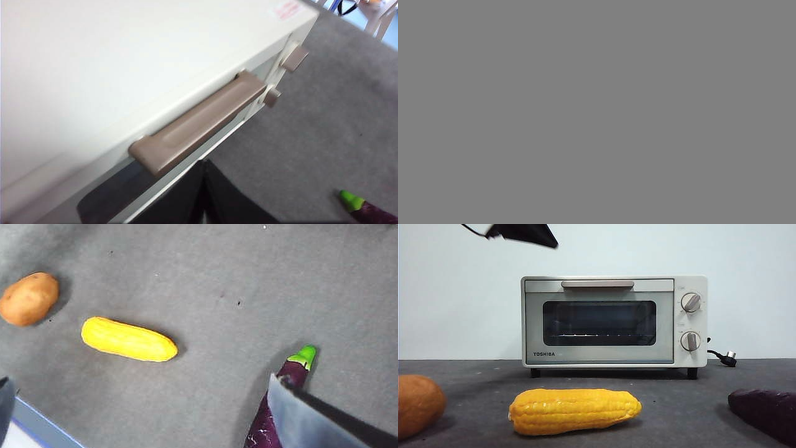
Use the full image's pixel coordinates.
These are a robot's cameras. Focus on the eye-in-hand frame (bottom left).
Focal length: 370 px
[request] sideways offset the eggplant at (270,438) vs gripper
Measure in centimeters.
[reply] 12.4 cm to the right
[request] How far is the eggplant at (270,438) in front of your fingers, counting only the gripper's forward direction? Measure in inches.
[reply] Around 7.8 in
